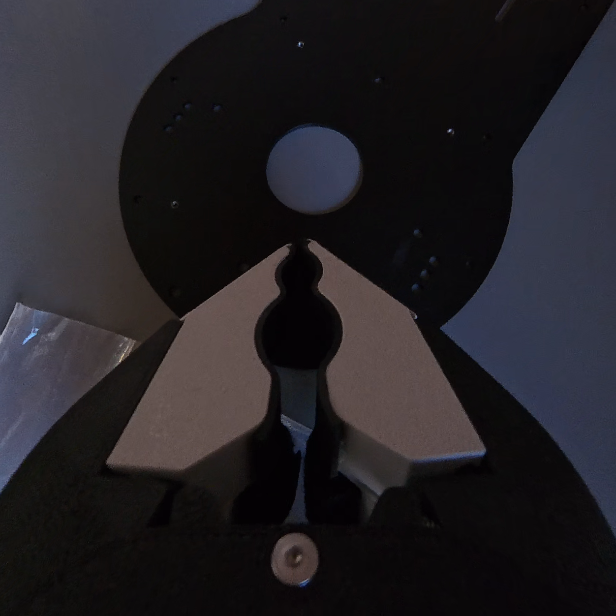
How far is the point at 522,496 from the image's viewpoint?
63mm

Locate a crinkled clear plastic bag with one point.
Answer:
(1, 425)

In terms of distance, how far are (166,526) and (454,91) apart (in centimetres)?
18.3

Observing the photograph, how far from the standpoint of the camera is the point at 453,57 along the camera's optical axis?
0.545 feet

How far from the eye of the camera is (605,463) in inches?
5.72

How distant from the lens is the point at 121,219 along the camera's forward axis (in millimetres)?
158

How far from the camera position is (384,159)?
16.0 cm

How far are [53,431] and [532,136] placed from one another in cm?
19.0

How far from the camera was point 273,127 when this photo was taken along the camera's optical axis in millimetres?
162

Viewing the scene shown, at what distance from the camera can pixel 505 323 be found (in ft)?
0.498

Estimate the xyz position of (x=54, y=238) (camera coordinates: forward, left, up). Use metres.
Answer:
(0.157, 0.102, 0.029)

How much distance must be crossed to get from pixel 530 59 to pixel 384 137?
74mm

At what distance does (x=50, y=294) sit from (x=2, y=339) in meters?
0.024

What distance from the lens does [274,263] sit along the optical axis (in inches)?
4.63

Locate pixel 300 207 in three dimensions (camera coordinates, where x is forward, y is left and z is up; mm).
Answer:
(157, 3, 42)
